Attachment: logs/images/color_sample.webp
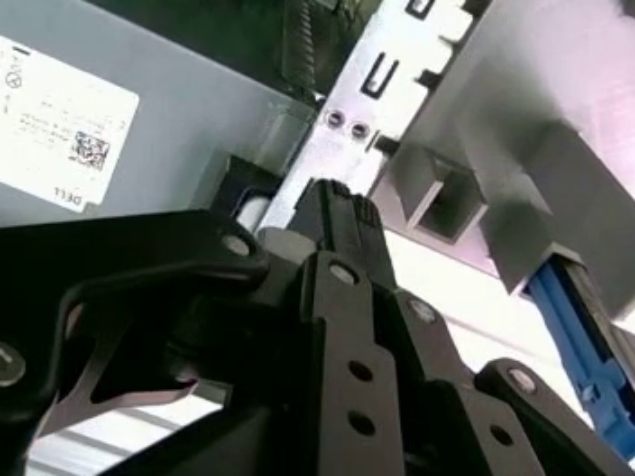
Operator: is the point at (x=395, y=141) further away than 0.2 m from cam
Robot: Yes.
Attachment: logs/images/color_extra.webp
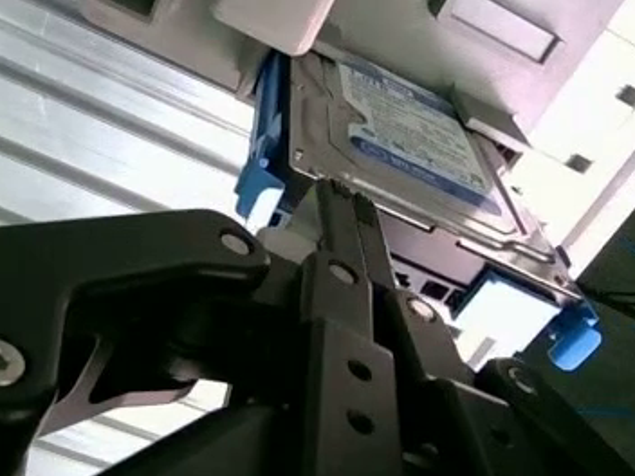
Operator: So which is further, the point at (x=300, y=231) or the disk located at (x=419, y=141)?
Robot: The disk located at (x=419, y=141).
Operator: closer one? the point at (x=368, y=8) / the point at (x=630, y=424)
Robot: The point at (x=368, y=8).
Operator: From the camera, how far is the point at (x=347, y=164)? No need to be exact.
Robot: 0.21 m.
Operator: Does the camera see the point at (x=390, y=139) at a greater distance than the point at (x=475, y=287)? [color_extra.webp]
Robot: Yes.
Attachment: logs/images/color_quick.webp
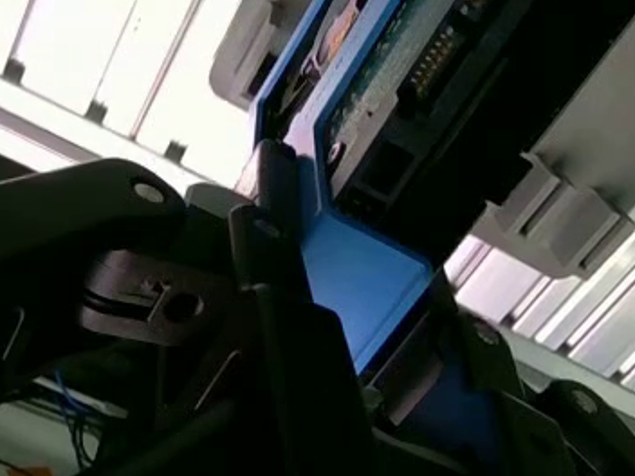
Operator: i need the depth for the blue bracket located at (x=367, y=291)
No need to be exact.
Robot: 0.13 m.
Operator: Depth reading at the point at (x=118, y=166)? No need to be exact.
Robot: 0.11 m.
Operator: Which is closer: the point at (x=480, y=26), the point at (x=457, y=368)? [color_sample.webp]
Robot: The point at (x=457, y=368).
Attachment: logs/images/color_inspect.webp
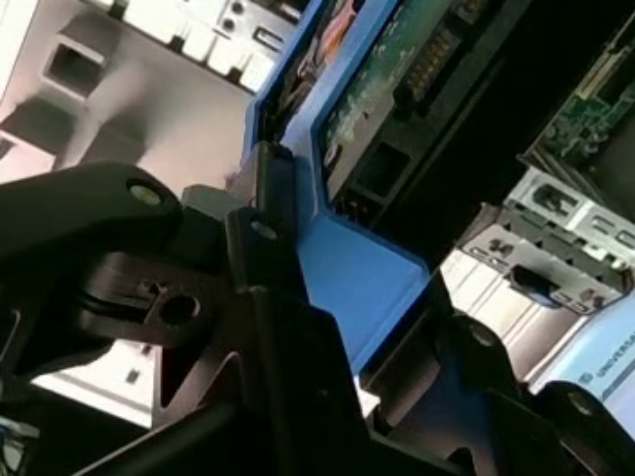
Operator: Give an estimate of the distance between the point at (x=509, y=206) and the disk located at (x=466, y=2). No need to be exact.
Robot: 0.24 m.
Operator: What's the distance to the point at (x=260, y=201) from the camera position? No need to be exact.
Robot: 0.13 m.
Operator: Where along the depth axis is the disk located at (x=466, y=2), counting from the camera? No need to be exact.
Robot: 0.13 m.
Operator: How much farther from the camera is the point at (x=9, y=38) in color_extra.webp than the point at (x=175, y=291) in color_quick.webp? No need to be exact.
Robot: 0.22 m.
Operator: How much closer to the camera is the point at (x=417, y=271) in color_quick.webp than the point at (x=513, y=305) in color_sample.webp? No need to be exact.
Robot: 0.30 m.
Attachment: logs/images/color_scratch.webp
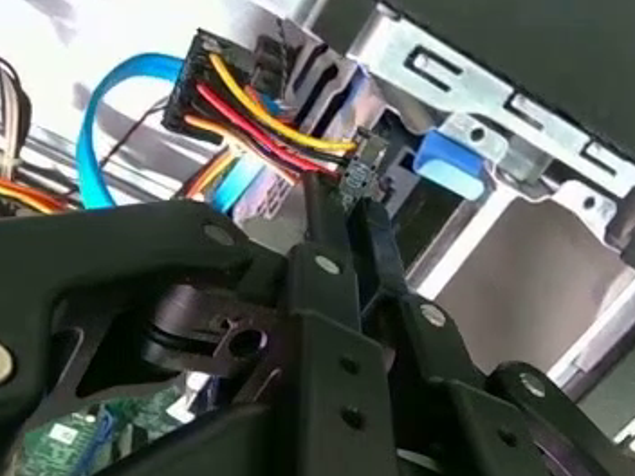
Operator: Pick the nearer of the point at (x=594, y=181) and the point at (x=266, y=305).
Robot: The point at (x=266, y=305).
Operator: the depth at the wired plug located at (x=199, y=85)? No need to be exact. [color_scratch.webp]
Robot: 0.18 m.
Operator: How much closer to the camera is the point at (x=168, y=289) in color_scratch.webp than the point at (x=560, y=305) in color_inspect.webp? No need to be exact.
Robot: 0.28 m.
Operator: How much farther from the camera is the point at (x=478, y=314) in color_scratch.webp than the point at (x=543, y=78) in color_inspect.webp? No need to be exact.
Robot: 0.15 m.
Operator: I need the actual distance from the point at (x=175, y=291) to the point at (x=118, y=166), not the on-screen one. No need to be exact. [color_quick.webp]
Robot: 0.02 m.
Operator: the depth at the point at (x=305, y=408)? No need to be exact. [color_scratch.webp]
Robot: 0.08 m.
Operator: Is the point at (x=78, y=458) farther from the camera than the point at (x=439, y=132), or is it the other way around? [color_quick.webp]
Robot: The point at (x=78, y=458).
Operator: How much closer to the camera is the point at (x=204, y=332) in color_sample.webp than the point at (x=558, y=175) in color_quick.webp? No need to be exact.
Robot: 0.21 m.
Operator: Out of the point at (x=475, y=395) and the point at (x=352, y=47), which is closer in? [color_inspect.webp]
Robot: The point at (x=475, y=395).
